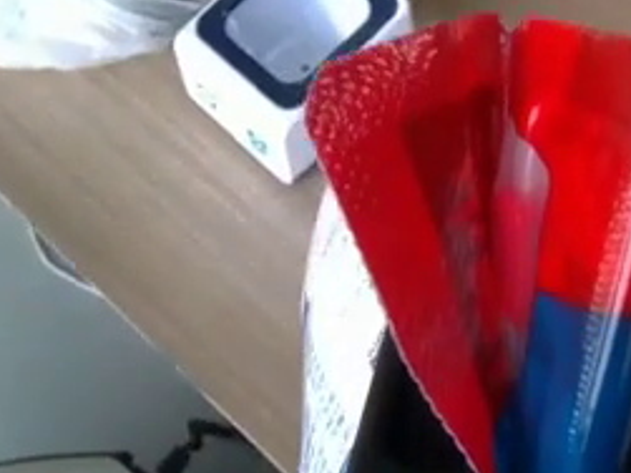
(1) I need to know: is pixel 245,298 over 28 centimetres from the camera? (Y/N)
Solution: Y
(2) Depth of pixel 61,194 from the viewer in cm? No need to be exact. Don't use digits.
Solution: Fifty-one centimetres
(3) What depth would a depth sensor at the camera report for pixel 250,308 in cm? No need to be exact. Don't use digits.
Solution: Forty-six centimetres
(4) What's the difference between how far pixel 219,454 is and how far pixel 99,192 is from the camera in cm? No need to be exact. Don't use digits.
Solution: Sixty-four centimetres
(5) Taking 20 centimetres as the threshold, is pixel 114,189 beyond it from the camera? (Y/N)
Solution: Y
